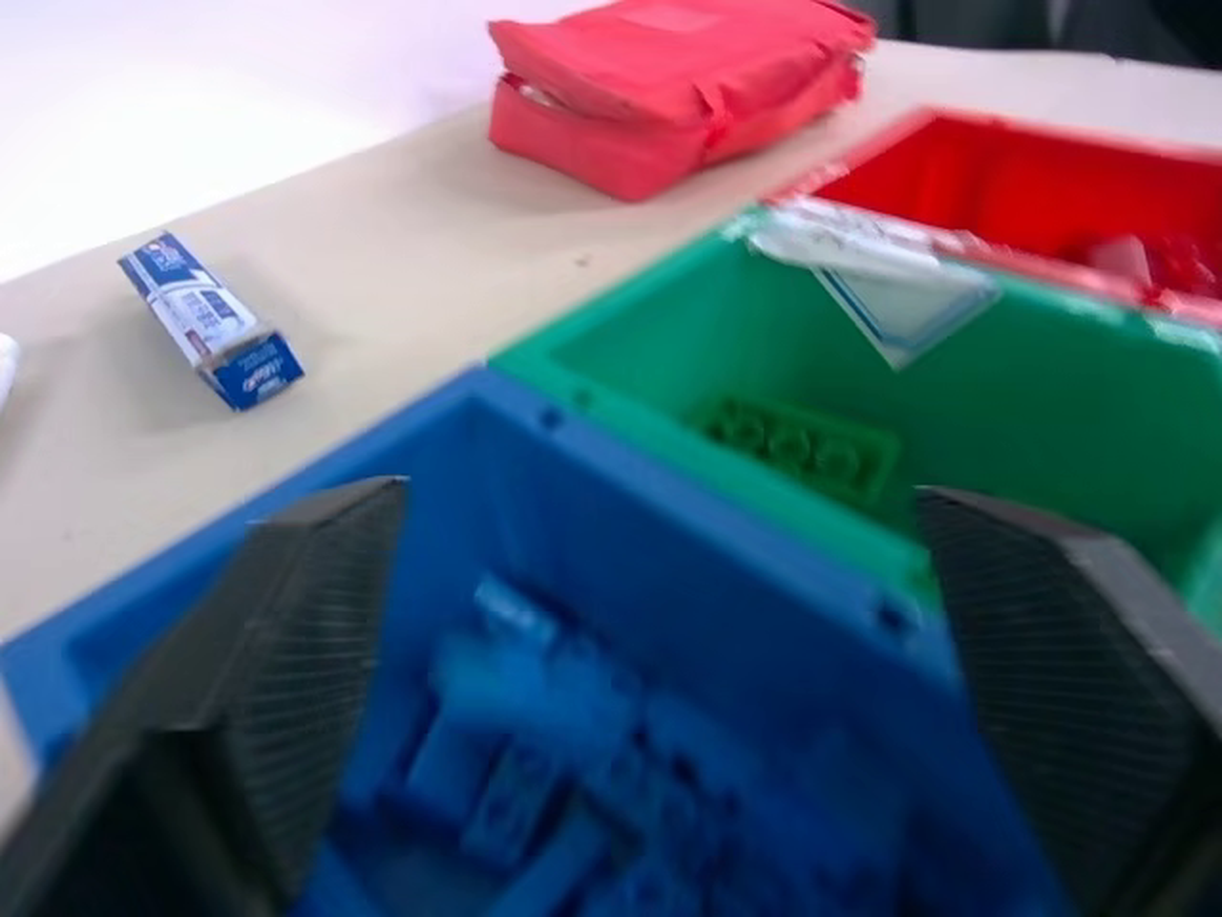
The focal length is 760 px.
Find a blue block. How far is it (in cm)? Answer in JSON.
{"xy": [524, 782], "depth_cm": 18.6}
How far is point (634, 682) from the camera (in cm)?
19.9
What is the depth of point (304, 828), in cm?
6.9
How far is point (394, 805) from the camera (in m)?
0.185
